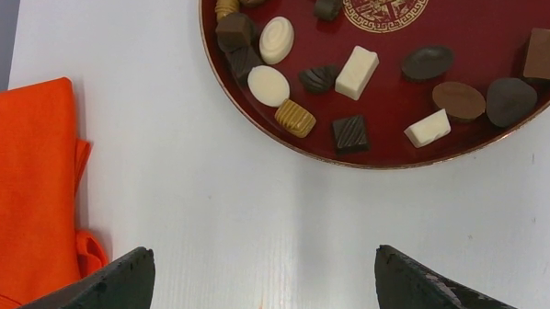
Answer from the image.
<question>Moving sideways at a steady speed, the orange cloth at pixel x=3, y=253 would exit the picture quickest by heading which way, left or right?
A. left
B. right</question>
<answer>A</answer>
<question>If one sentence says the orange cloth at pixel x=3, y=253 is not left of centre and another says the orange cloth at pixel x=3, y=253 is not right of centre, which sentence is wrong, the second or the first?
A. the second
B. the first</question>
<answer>B</answer>
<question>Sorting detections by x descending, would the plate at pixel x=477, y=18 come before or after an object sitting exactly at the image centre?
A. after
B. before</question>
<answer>B</answer>
